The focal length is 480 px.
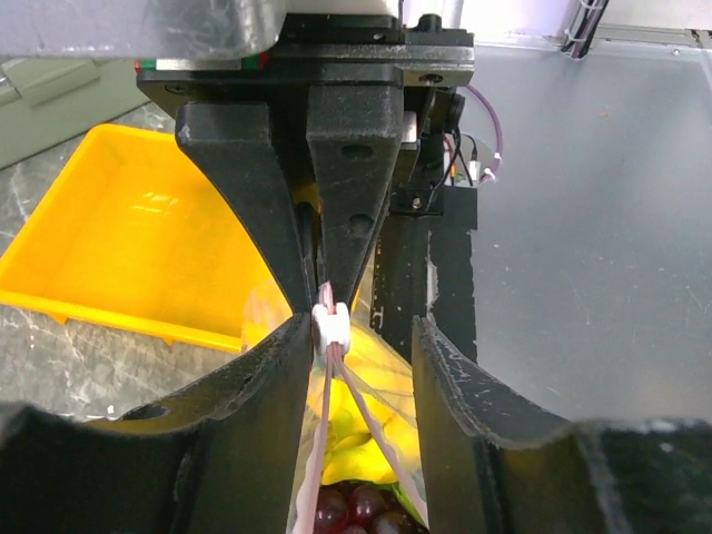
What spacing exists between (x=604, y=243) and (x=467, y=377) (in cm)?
56.9

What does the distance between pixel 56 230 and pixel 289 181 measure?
0.541m

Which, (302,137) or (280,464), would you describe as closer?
(280,464)

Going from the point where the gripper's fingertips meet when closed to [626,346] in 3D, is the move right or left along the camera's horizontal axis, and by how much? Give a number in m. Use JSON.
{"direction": "right", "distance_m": 0.299}

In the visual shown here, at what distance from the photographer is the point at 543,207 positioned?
61.0cm

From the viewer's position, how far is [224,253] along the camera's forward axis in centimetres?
58.2

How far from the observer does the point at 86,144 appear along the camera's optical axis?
594 millimetres

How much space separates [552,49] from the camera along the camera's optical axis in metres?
0.773

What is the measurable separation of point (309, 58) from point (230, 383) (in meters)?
0.073

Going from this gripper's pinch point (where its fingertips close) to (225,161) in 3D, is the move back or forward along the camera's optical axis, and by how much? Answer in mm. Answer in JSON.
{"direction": "back", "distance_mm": 30}

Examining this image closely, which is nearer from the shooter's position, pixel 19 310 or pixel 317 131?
pixel 317 131

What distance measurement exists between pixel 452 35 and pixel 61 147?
0.708 meters

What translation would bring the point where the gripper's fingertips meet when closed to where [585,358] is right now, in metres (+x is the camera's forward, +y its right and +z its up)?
(0.358, 0.249, -0.082)

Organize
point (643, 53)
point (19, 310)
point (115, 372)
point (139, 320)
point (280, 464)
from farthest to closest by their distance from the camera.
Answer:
point (643, 53), point (19, 310), point (115, 372), point (139, 320), point (280, 464)

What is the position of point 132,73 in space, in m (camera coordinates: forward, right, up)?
(0.654, -0.297, 0.258)

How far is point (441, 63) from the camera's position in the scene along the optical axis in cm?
11.4

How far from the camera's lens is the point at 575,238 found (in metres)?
0.586

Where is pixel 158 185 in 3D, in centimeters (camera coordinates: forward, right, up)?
(63.6, -25.5, 10.6)

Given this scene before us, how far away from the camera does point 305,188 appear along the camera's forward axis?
14.4 centimetres

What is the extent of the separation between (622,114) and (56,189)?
0.766 m

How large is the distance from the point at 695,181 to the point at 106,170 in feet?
2.573

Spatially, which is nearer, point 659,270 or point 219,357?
point 219,357

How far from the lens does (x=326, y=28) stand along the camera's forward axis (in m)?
0.110

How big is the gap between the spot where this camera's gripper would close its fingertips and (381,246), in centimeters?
43.7

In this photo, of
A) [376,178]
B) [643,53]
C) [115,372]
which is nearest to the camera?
[376,178]

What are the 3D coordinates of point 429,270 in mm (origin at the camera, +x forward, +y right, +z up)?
(564, 88, -5)

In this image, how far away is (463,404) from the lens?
3.19 inches
